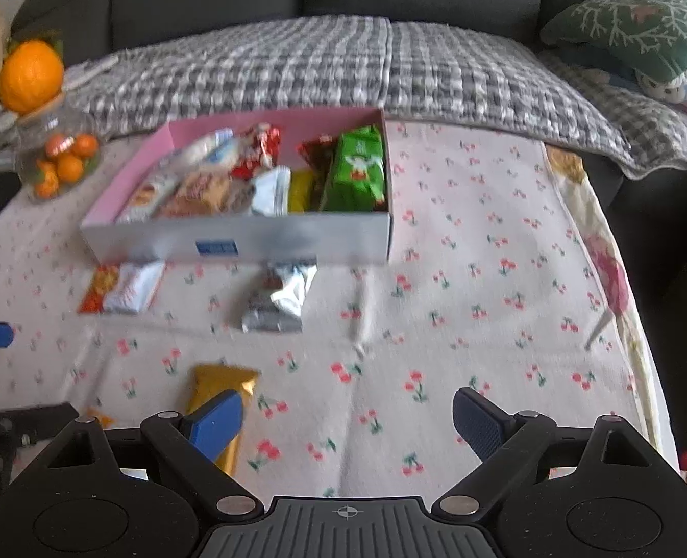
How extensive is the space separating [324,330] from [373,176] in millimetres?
114

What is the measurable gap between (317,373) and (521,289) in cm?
15.9

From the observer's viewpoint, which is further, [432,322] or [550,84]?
[550,84]

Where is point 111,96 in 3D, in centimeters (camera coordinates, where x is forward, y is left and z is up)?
(46.1, 35.7, 28.8)

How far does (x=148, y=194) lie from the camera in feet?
1.013

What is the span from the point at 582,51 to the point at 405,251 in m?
0.715

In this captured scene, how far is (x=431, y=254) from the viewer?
28.5 centimetres

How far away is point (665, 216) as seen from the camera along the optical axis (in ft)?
1.366

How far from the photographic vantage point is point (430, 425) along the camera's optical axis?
19.4cm

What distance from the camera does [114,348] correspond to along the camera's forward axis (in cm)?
23.1

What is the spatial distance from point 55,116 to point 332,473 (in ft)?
1.700

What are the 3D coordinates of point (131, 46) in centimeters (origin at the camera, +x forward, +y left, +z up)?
(81.2, 60.0, 67.2)

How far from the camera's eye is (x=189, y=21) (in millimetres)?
777

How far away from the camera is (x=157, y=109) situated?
1.446 feet

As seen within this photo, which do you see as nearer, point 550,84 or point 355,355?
point 355,355

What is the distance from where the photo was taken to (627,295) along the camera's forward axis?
0.817 ft

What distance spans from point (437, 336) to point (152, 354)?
187mm

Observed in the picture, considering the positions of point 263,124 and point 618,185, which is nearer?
point 263,124

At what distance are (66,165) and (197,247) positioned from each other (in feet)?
1.025

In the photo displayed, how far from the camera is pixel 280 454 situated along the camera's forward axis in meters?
0.184

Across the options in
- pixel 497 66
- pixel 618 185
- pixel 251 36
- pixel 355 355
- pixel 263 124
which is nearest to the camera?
pixel 355 355

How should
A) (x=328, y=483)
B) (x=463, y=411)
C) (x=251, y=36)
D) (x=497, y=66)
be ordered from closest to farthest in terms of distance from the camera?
(x=463, y=411)
(x=328, y=483)
(x=497, y=66)
(x=251, y=36)

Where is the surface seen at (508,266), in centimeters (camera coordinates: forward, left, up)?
(27.8, -12.8, 1.1)
